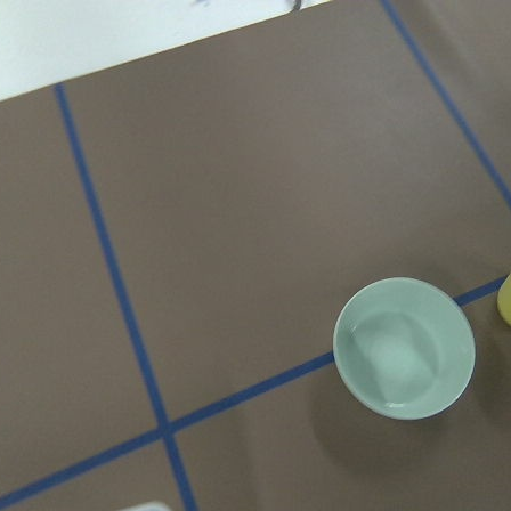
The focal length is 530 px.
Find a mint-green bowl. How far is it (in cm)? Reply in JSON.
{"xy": [403, 335], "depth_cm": 49.0}
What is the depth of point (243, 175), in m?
0.550
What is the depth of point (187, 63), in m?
0.602
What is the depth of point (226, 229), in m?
0.528
